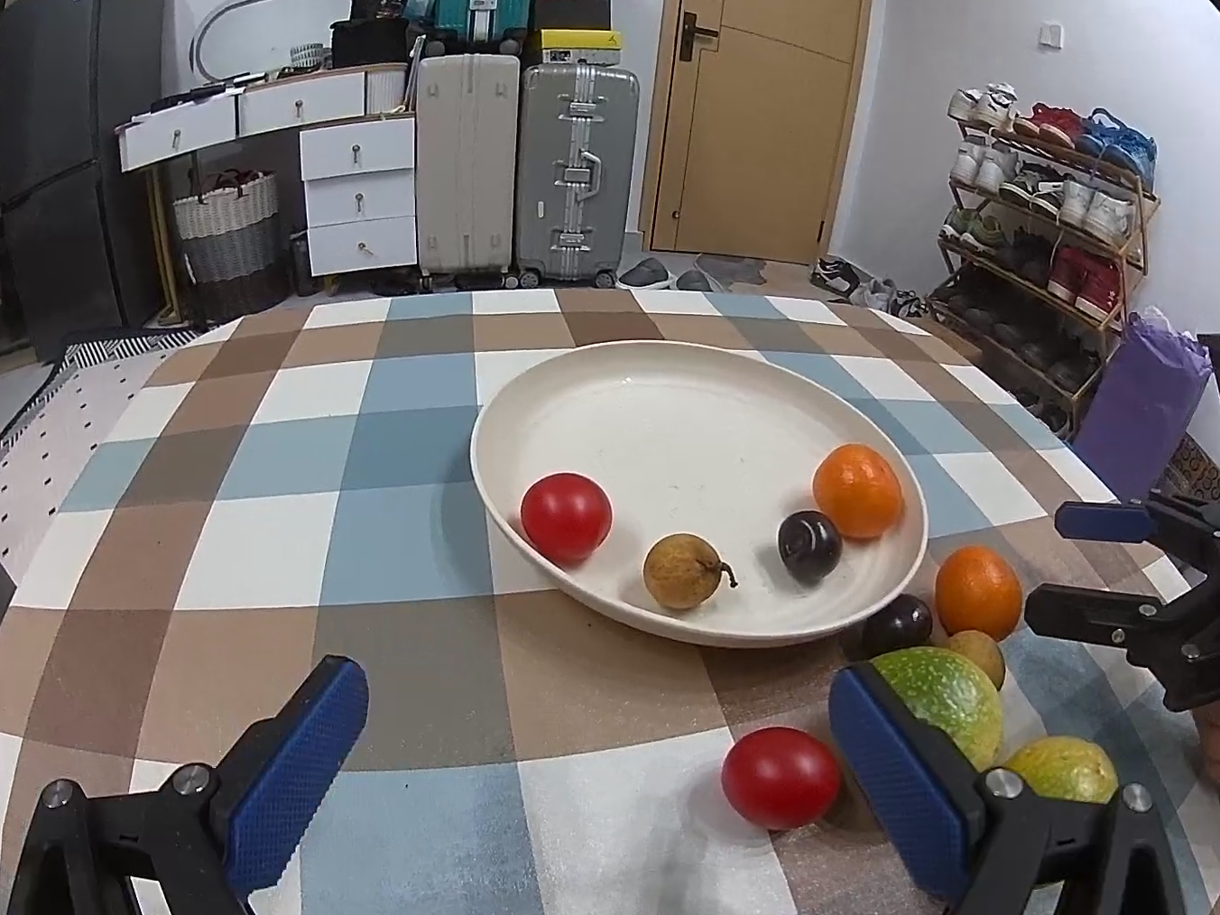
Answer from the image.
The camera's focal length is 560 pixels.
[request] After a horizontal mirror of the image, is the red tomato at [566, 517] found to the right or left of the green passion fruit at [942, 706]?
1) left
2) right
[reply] 2)
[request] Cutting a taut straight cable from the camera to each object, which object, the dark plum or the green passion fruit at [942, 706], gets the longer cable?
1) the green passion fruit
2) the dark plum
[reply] 2)
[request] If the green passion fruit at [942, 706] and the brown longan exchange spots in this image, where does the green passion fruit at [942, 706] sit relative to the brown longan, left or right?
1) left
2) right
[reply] 1)
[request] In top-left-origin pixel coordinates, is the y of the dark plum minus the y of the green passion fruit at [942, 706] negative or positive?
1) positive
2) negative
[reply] 2)
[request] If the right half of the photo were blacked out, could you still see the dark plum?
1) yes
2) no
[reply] 2)
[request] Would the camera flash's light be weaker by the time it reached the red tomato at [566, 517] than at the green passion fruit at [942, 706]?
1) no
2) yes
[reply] 2)
